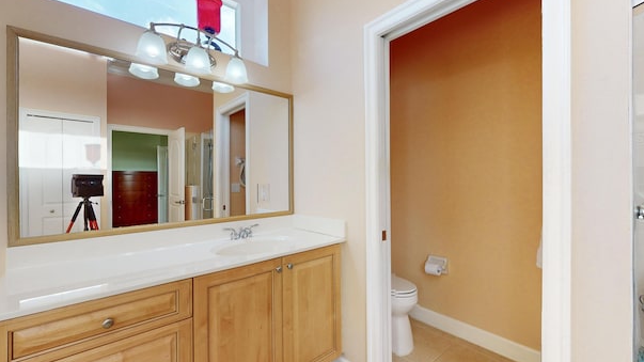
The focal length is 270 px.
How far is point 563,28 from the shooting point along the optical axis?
2.91 ft

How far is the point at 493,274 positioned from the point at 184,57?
2458 mm

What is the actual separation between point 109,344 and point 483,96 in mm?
2453

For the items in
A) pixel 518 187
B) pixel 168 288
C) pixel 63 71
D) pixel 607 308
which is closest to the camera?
pixel 607 308

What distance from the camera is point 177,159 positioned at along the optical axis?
1.62 meters

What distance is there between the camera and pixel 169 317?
1056 mm

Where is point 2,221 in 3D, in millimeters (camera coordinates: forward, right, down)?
(1102, -1302, 165)

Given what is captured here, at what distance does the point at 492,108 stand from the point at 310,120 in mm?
1289

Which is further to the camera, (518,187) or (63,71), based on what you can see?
(518,187)

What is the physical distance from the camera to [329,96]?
5.82 ft

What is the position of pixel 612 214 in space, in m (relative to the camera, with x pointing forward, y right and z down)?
(0.82, 0.88, 0.10)

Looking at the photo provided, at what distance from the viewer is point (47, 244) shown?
119cm

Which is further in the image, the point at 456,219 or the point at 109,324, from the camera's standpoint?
the point at 456,219

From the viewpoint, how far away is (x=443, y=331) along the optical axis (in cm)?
215

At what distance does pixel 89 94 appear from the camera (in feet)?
4.37

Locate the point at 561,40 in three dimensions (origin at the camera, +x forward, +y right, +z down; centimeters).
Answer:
(89, 79, -47)

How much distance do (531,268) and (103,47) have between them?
2750mm

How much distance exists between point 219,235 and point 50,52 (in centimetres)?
120

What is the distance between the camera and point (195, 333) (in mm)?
1116

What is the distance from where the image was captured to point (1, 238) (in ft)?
3.60

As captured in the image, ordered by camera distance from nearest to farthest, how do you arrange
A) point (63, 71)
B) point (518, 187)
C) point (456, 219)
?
point (63, 71) → point (518, 187) → point (456, 219)

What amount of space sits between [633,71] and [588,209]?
432 mm

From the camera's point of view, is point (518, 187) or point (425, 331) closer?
point (518, 187)
